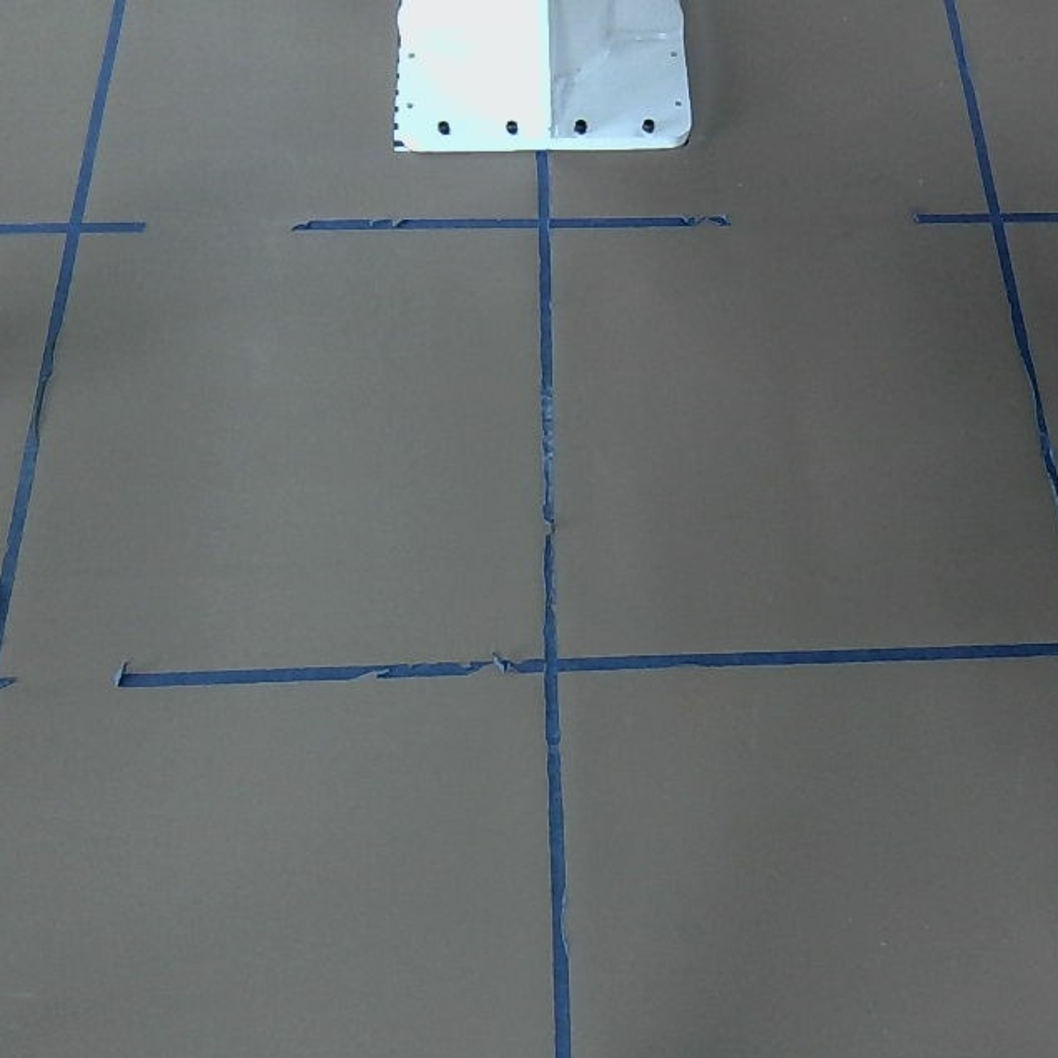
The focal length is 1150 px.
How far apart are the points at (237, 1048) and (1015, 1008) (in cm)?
50.2
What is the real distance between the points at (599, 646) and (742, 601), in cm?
11.3
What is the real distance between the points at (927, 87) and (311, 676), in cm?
76.8
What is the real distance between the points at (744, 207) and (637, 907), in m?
0.598
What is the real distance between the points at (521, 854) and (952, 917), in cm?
29.5
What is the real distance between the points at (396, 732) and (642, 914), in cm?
21.1
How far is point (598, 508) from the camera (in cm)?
88.8
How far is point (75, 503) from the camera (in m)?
0.875
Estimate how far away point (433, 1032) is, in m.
0.731
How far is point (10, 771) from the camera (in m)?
0.786
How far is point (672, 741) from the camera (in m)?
0.816
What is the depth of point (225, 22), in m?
1.072
